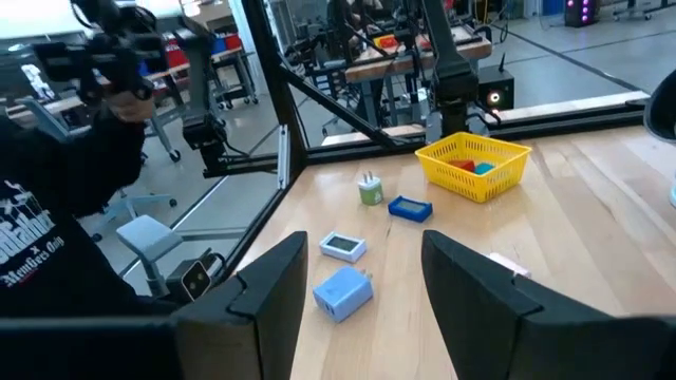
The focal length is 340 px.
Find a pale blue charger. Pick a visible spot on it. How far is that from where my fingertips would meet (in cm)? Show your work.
Where the fingertips would meet: at (370, 246), depth ≈ 10.9 cm
Pale blue charger: at (343, 293), depth ≈ 38.6 cm
Forward = object depth - fingertip depth = 38.6 - 10.9 = 27.7 cm
Right of the fingertips ≈ -0.3 cm
Down from the fingertips ≈ 10.1 cm
Distance = √(forward² + right² + down²) = √(27.7² + (-0.3)² + 10.1²) = 29.5 cm
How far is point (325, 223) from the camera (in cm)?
58.5
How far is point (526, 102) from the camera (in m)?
2.949
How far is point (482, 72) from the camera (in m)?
2.703
